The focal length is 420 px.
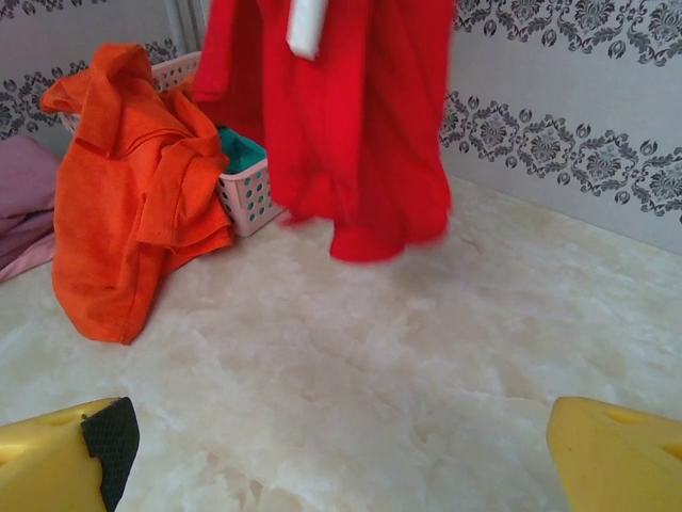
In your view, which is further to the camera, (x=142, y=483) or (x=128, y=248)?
(x=128, y=248)

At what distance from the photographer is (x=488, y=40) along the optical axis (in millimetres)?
433

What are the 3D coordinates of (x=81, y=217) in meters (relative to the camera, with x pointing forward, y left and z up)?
(0.382, 0.239, 0.040)

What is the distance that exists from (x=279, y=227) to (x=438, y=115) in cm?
29.3

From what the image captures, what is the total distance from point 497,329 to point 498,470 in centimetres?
12.2

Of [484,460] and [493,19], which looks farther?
[493,19]

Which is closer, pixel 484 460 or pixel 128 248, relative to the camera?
pixel 484 460

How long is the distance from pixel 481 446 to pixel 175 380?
231mm

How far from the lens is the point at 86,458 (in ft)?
0.254

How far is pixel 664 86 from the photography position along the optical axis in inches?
14.41

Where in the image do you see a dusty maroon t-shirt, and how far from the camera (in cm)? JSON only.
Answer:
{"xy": [21, 202], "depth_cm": 40.0}

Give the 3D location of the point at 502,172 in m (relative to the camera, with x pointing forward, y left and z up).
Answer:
(0.500, -0.193, 0.106)

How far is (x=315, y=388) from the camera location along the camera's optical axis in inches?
12.53

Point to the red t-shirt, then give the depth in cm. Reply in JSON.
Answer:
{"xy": [352, 128], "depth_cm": 16.1}

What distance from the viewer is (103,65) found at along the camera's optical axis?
410mm

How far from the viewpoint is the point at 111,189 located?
40.0 cm

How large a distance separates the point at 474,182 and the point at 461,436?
1.102ft

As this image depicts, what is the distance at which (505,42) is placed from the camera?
0.424 metres

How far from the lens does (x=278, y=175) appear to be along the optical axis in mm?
201
